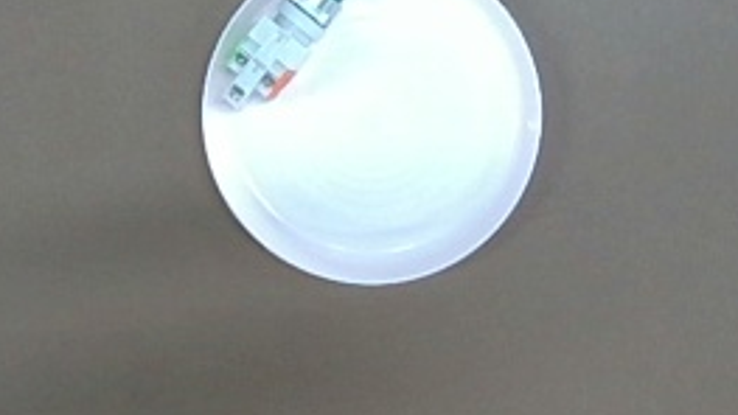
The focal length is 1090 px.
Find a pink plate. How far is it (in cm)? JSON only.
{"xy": [371, 110], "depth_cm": 60.4}
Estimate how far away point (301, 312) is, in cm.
62.6
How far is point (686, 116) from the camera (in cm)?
59.8
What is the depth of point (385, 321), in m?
0.624
